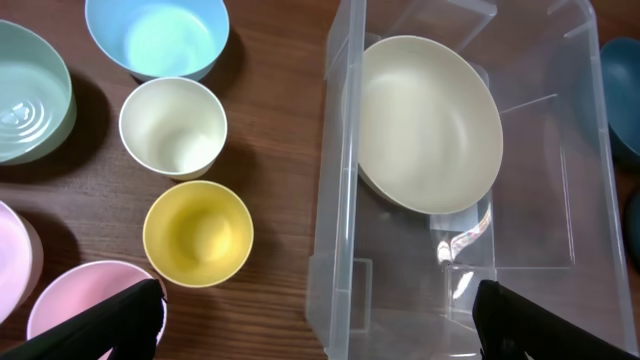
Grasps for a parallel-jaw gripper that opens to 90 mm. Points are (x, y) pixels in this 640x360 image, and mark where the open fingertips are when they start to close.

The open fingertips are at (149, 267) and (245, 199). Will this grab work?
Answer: No

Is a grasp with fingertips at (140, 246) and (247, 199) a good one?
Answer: Yes

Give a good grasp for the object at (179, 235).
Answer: [[141, 227], [257, 221]]

